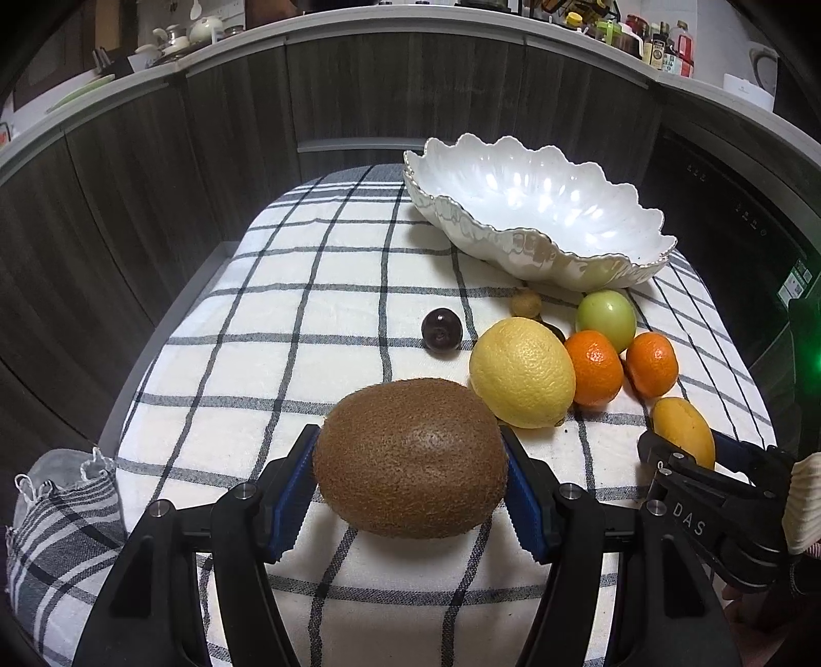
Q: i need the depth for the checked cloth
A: 220mm
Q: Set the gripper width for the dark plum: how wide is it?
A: 26mm
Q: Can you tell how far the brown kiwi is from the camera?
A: 76mm
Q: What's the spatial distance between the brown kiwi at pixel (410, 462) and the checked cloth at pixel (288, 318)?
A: 177mm
